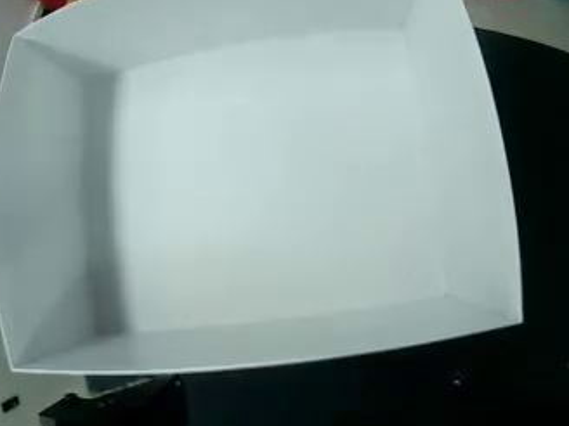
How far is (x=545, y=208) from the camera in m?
0.327

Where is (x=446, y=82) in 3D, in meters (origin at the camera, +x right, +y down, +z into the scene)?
(0.129, -0.111, 0.267)

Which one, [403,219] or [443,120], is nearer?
[443,120]

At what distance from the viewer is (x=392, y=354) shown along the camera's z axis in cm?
32.5

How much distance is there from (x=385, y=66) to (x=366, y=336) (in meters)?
0.272

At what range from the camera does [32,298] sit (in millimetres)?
258

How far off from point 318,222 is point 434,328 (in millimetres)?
155

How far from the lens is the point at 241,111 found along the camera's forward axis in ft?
1.175

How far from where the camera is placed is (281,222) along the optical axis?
13.58 inches

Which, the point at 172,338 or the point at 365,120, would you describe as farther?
the point at 365,120

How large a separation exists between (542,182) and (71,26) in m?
0.503

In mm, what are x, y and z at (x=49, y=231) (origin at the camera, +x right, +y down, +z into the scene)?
(-225, 11, 299)

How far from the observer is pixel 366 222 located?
339 mm

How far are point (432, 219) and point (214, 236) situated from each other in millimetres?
211

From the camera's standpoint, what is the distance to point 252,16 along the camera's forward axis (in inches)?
12.70

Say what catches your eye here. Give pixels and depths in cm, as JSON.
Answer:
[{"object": "white open box", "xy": [255, 160], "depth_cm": 35.2}]

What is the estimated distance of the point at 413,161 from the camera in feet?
1.119
